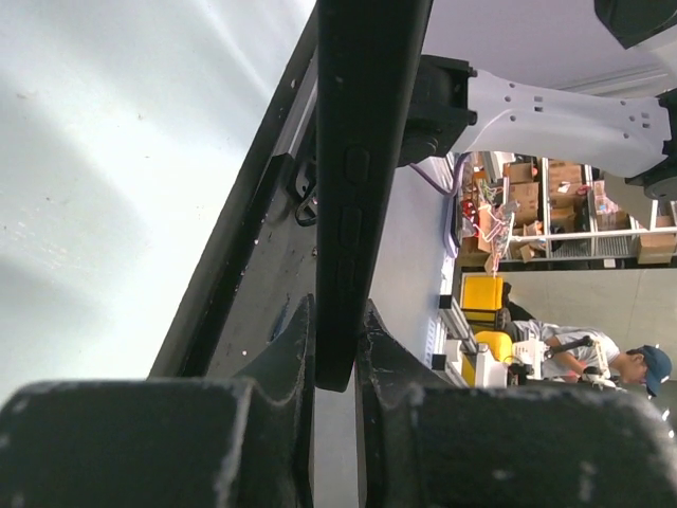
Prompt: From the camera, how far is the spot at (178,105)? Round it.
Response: about 11 in

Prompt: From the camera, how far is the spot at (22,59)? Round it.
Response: about 8 in

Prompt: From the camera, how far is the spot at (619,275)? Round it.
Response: about 163 in

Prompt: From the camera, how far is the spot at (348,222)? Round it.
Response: about 3 in

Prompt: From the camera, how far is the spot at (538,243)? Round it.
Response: about 169 in

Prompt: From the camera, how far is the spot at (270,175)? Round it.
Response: about 15 in

